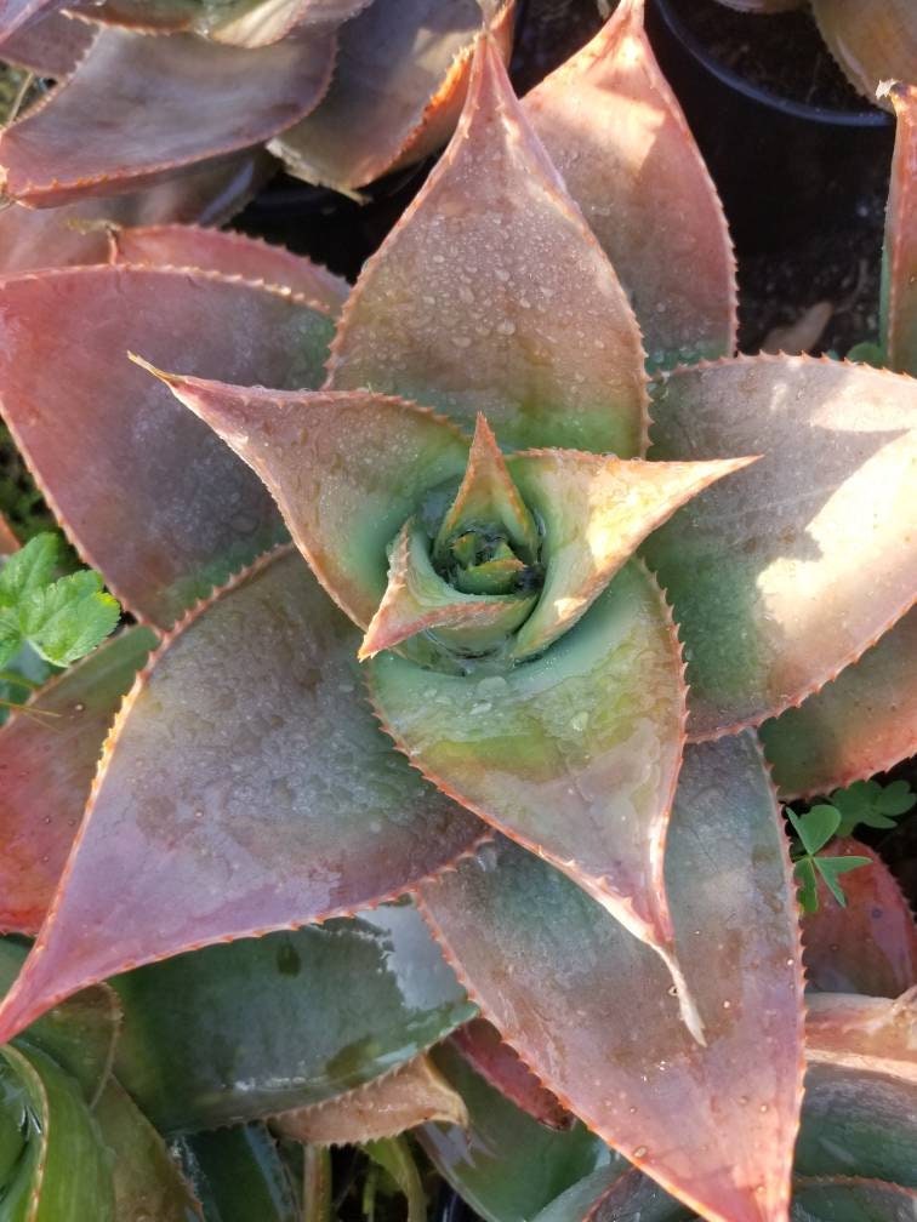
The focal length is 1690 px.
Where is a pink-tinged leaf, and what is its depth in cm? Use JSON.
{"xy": [564, 747], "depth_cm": 44.1}
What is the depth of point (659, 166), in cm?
51.9
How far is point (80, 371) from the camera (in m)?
0.50
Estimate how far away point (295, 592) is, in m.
0.49
